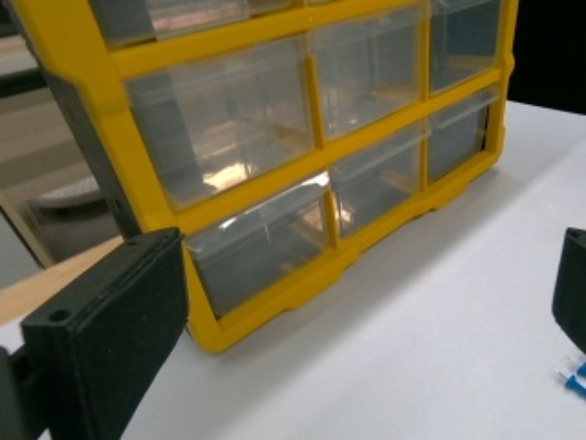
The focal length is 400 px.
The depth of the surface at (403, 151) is 36.2 centimetres.
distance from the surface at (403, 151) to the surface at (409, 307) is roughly 14.3 centimetres
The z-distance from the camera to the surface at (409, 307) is 31.2 centimetres.
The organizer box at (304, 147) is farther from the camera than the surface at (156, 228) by 5.4 centimetres.
